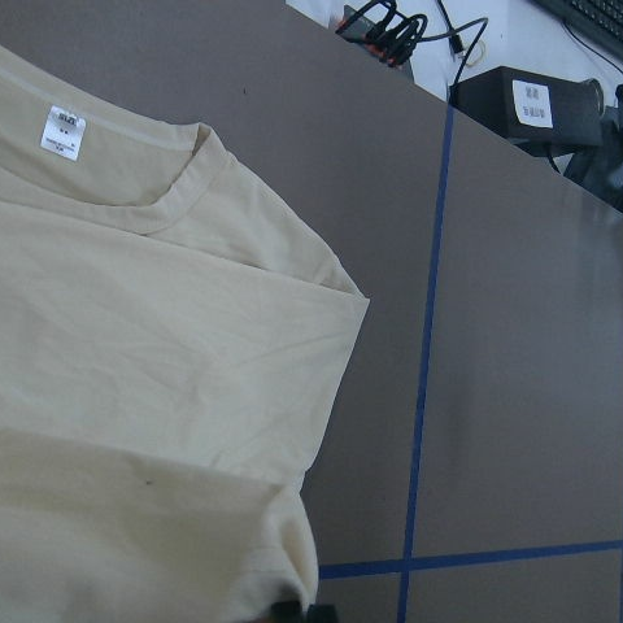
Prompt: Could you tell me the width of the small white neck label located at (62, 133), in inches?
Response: 0.8 inches

